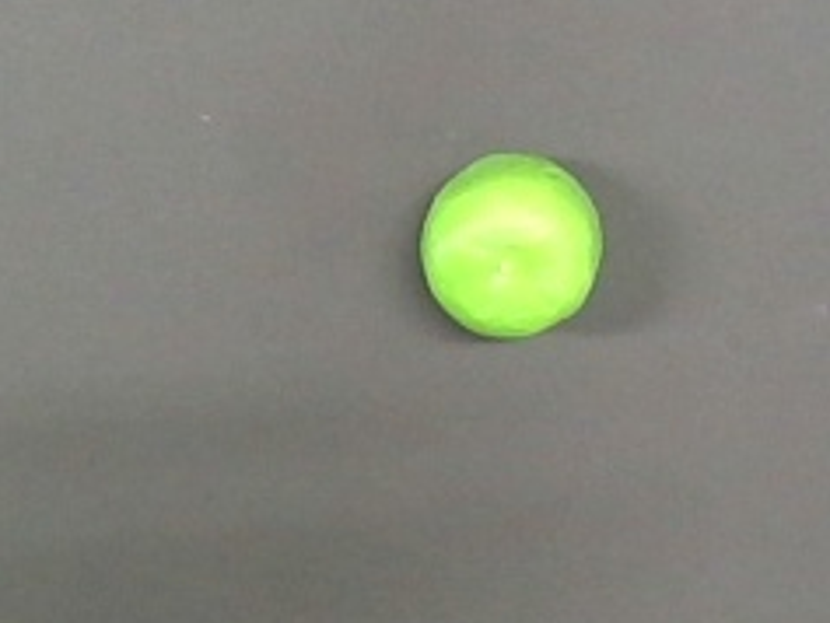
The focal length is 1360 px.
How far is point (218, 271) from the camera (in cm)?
62.6
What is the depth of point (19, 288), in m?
0.628
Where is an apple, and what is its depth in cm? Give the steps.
Location: (509, 250)
Edge pixels: (418, 246), (604, 246)
Span in pixels = 604 - 418 = 186 px
True span ≈ 7.7 cm
Distance = focal length * true span / span in pixels = 1360 * 7.7 / 186 = 56.3 cm
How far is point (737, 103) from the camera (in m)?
0.609
